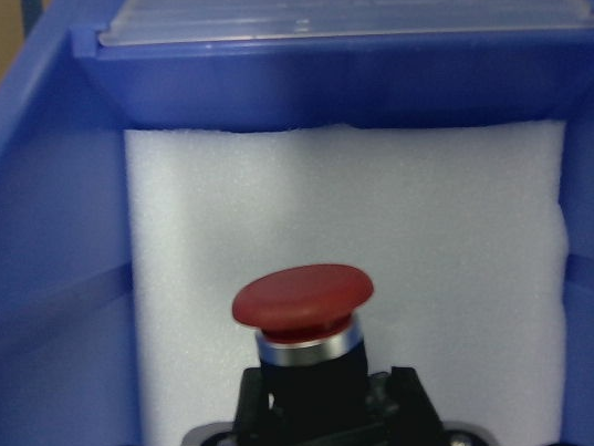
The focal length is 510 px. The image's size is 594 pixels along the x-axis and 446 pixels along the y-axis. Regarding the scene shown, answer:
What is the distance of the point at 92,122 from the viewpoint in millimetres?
176

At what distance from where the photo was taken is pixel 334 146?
201mm

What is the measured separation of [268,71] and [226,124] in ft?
0.121

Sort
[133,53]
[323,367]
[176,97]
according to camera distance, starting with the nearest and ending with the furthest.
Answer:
1. [323,367]
2. [133,53]
3. [176,97]

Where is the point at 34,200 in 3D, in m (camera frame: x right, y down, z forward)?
(-0.073, -0.006, 0.142)

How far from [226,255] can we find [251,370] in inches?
2.34

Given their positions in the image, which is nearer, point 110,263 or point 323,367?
point 323,367

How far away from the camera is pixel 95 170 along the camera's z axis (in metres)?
0.179

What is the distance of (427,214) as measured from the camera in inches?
7.95

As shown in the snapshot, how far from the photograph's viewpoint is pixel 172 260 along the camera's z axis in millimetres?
206

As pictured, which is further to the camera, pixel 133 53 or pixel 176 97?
pixel 176 97

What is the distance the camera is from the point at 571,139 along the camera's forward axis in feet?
0.631

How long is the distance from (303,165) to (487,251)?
80mm

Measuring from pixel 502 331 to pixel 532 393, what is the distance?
0.093ft

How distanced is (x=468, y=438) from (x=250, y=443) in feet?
0.157

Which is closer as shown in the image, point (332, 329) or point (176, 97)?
point (332, 329)

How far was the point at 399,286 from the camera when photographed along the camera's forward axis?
20.5cm

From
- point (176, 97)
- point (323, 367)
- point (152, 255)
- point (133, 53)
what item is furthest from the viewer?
point (152, 255)

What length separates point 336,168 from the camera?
0.202 meters

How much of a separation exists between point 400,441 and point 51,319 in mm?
103

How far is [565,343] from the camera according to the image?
8.02 inches

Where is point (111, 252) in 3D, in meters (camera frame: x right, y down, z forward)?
(-0.069, 0.011, 0.190)

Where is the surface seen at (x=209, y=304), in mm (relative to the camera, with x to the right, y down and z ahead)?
(-35, 33, 207)
